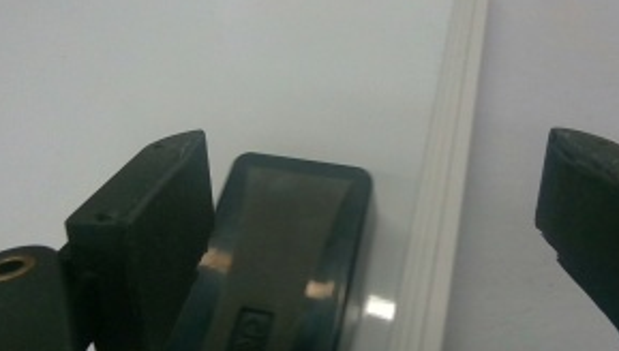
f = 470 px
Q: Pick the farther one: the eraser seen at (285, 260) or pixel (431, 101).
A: Pixel (431, 101).
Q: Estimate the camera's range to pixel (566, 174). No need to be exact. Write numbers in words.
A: Nine centimetres.
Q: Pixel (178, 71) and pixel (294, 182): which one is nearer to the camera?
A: Pixel (294, 182).
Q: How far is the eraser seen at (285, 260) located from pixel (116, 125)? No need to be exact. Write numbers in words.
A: Twelve centimetres.
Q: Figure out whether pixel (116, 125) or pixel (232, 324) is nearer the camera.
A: Pixel (232, 324).
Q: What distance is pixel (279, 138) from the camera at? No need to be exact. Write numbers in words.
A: Twenty centimetres.
